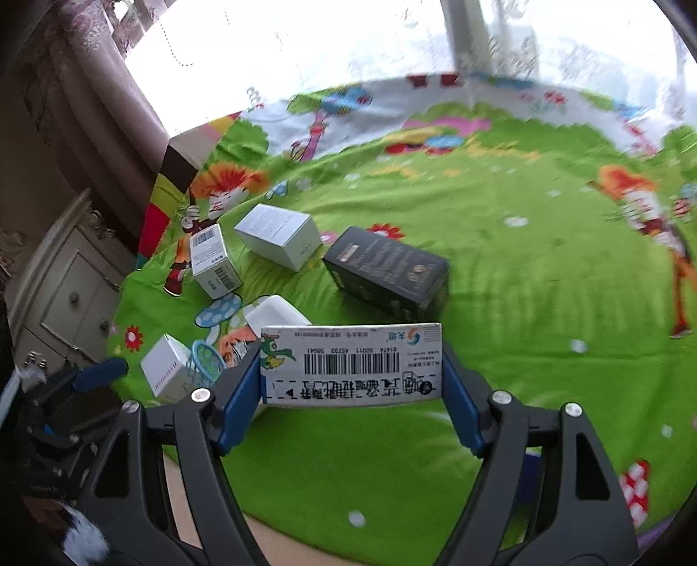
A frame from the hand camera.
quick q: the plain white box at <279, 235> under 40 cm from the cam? Yes.
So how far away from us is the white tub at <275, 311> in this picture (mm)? 188 mm.
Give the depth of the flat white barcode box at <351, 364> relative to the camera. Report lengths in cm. 9.8 cm.
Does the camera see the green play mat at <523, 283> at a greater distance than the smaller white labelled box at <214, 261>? No.
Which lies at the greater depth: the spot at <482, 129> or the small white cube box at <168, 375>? The spot at <482, 129>.
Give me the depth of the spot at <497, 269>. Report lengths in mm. 184 mm.
